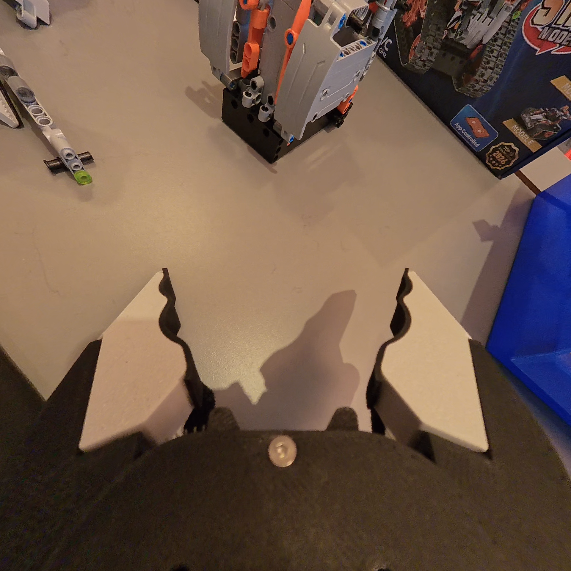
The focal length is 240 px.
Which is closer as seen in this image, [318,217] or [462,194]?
[318,217]

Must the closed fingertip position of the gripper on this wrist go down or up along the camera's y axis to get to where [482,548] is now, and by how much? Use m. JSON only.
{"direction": "down", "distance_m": 0.057}

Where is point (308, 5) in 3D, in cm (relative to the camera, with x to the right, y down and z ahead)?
(1.2, -14.2, 12.1)

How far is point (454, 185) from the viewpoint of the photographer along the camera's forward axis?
27.1 centimetres

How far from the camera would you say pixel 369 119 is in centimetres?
26.4

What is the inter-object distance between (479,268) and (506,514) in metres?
0.250

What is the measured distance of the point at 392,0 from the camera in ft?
0.490

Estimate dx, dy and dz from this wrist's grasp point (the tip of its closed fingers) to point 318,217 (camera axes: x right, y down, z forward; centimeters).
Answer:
(2.6, -4.1, 4.4)

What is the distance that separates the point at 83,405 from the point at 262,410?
94mm

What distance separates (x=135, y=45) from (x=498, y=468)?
32.8cm

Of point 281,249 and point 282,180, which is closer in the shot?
point 281,249

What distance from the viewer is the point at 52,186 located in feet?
0.469

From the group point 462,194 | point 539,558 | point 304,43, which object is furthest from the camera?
point 462,194

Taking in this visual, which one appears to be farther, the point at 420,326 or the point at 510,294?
the point at 510,294

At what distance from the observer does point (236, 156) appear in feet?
0.631

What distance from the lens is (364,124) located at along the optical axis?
0.846 feet

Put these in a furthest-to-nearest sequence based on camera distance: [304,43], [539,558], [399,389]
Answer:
[304,43], [399,389], [539,558]

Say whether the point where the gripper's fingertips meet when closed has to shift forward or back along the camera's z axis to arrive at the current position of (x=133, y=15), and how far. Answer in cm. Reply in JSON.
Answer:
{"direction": "forward", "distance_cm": 5.6}

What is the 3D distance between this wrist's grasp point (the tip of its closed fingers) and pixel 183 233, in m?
0.071

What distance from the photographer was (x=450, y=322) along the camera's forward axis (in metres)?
0.089

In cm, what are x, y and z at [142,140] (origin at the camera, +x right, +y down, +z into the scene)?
(-10.3, -10.4, 17.1)

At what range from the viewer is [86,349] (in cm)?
7.6

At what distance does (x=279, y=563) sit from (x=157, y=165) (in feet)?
0.668

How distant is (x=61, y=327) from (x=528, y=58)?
43.8 centimetres

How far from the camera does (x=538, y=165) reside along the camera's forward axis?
0.351 meters

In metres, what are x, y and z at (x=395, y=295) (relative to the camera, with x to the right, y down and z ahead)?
(0.089, 0.008, 0.193)

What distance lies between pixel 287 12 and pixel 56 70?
166mm
